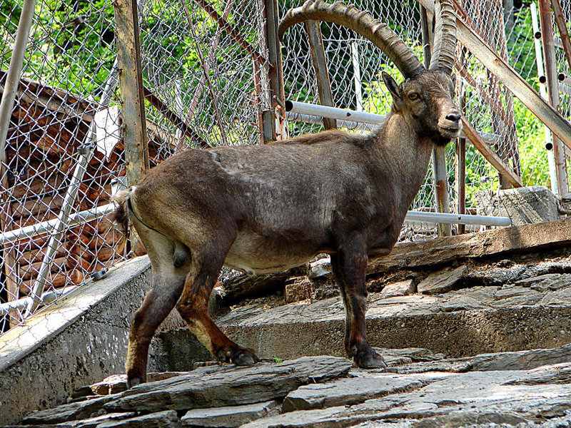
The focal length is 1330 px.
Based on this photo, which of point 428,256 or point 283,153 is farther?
point 428,256

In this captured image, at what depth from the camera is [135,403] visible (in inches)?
257

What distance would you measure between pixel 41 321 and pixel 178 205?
1.33m

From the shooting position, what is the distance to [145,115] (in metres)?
11.1

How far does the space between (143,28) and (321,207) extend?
299cm

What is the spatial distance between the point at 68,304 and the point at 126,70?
6.21 ft

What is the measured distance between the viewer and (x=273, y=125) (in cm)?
1199

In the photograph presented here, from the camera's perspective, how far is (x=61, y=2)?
28.8 ft

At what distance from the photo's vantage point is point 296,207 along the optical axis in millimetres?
8484

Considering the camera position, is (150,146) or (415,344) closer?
(415,344)

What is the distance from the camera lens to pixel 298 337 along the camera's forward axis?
9766 millimetres

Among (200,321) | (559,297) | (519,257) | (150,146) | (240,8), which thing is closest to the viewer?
(200,321)

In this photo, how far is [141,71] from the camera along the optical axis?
993 cm

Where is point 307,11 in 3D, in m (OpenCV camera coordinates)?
(0.19, -1.68, 10.99)

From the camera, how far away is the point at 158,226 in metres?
7.93

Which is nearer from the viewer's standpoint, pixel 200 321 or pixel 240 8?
pixel 200 321

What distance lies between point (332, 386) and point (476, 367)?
116cm

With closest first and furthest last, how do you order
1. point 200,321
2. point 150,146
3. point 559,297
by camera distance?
point 200,321 < point 559,297 < point 150,146

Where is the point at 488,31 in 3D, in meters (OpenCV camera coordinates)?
(2.39, -2.15, 15.60)

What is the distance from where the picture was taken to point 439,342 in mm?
9117

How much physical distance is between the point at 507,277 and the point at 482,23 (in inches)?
215

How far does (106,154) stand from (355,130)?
18.1 feet

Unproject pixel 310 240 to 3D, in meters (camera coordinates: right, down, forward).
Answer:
(0.16, 0.17, 8.51)
